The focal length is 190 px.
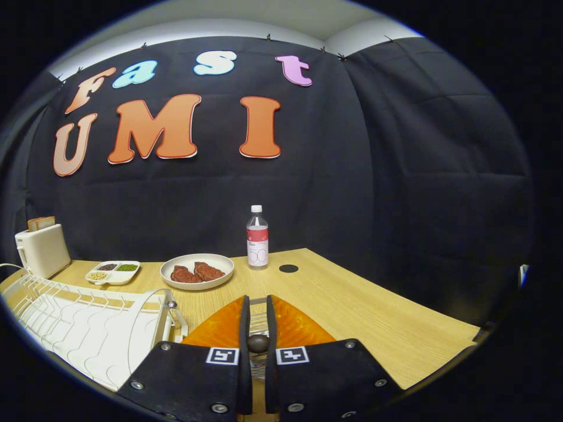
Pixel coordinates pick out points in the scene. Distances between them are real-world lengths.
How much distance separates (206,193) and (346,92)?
34.20 inches

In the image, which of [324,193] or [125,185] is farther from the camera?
[324,193]

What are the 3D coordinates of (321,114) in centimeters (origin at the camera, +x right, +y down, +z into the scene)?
(18.9, -47.7, 72.4)

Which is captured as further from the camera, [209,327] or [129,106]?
[129,106]

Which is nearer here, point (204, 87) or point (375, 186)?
point (204, 87)

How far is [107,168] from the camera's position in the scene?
0.437 m

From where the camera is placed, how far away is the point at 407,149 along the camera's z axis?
0.644 meters

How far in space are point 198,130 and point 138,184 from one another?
0.287 m

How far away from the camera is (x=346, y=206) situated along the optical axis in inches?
29.94

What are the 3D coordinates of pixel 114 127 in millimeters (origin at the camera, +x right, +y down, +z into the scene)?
(-579, -364, 422)

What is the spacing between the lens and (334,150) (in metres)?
0.735

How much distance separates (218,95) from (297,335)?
0.777 m

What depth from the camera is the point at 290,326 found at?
9.2 centimetres

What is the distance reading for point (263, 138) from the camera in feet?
2.104

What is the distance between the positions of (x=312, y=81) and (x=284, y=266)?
0.911 meters

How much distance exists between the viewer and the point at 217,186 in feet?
1.948

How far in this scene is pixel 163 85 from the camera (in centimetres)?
46.8
